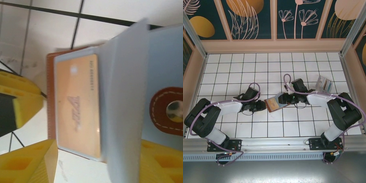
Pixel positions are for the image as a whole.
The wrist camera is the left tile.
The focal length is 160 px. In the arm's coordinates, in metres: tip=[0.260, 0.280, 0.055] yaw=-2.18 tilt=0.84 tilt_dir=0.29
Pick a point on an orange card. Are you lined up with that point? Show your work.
Orange card: at (77, 104)
Where the gripper would land, going straight down: (120, 135)
Gap right in the image: about -0.042 m
Gap up in the image: about 0.021 m
Image right, in the arm's axes = (cos(yaw), sin(yaw)) = (cos(-2.18), sin(-2.18)) = (-0.572, -0.820)
Image up, in the arm's axes = (-sin(yaw), cos(yaw)) = (0.820, -0.572)
Move = gap right * image right + gap up * image up = -0.042 * (-0.572, -0.820) + 0.021 * (0.820, -0.572) = (0.041, 0.022) m
Goal = tip + move = (0.260, 0.280) + (0.041, 0.022) = (0.301, 0.302) m
Length of the move = sqrt(0.041^2 + 0.022^2) = 0.047 m
Lined up (within 0.02 m)? 0.047 >= 0.02, so no
